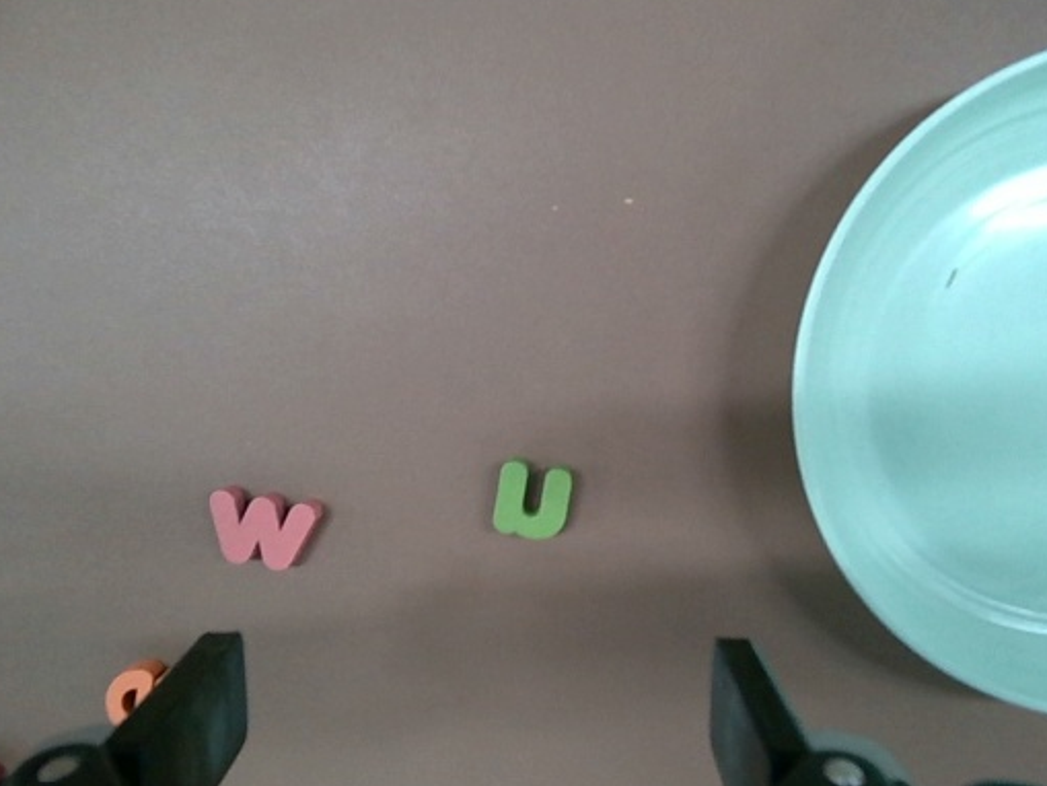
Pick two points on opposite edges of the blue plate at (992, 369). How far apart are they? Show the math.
True size ≈ 18.1 cm
Edges: (992, 77), (992, 692)
Size in the image = 692 - 77 = 615 px
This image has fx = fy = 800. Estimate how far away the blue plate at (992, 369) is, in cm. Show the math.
Depth = focal length * true size / size in the image = 800 * 18.1 / 615 = 23.5 cm
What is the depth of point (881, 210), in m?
0.233
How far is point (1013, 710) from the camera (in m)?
0.262
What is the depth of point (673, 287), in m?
0.256
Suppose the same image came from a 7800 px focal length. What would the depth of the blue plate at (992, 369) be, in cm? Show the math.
Depth = focal length * true size / size in the image = 7800 * 18.1 / 615 = 229.6 cm
